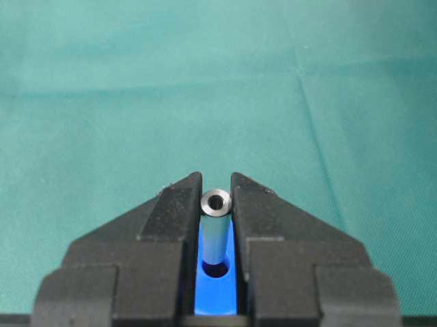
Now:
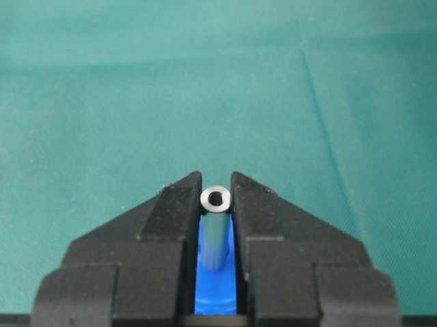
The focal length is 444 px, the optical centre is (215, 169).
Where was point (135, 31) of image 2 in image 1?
[141, 58]
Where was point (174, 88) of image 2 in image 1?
[178, 111]
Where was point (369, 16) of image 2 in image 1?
[362, 44]
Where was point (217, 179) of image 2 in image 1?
hidden
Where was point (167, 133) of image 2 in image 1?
[171, 154]
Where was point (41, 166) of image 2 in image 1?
[52, 185]
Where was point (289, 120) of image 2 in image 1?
[287, 143]
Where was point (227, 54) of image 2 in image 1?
[228, 79]
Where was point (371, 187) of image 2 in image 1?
[364, 205]
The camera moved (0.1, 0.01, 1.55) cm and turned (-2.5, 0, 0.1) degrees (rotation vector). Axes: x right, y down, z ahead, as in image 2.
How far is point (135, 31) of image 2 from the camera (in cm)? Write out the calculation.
Match in image 1: (141, 58)
Lens distortion: small
With the camera's turn undone = (141, 58) rotated by (2.5, 0, -0.1) degrees = (140, 37)
Shift in y = 37 - 31 = 6 px, too small to triangulate
Estimated depth ≈ 32.9 cm
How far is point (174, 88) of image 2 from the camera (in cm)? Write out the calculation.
Match in image 1: (178, 111)
Lens distortion: small
With the camera's turn undone = (178, 111) rotated by (2.5, 0, -0.1) degrees = (178, 91)
Shift in x = 178 - 174 = 4 px, too small to triangulate
Estimated depth ≈ 30.3 cm
